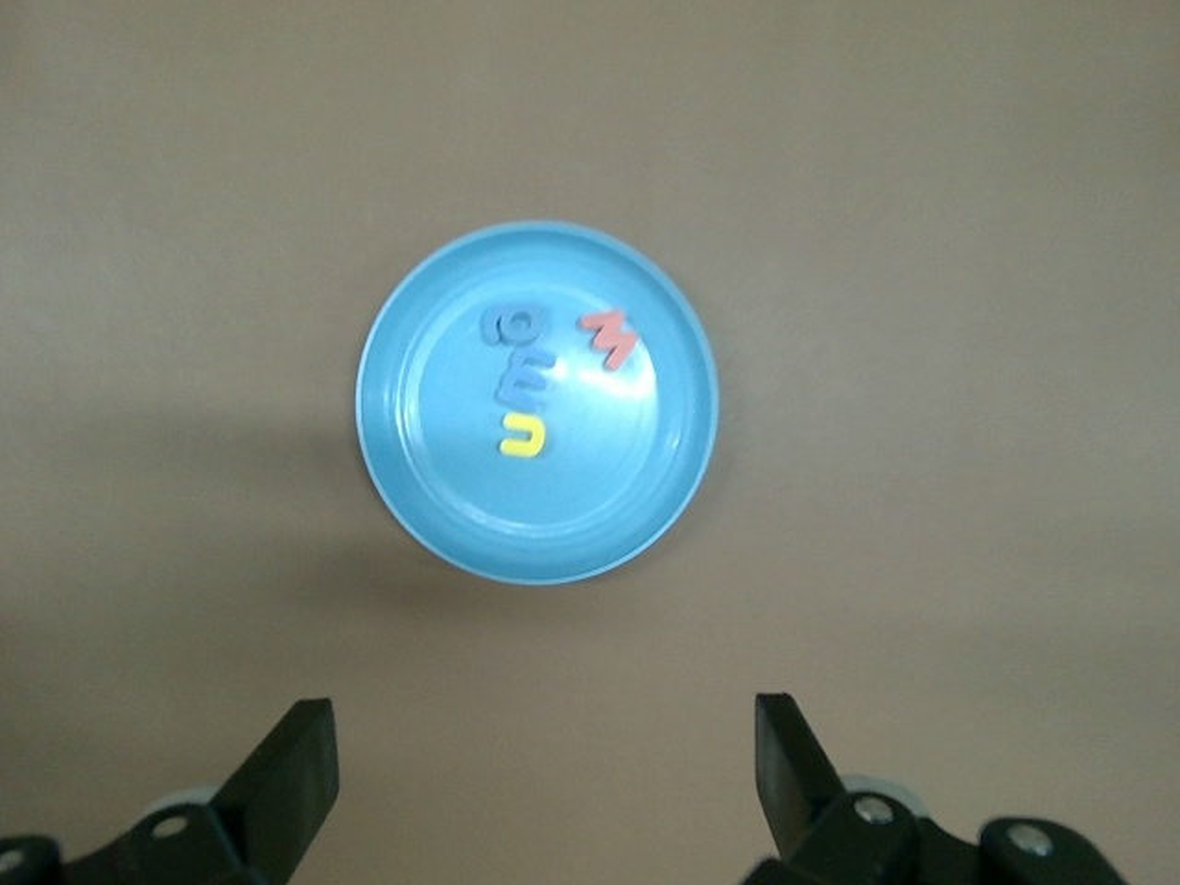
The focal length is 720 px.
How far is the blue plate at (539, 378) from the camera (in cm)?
39.2
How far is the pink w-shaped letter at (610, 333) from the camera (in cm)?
40.9
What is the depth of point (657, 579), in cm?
42.1
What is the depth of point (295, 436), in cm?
40.9
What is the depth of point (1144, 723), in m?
0.438
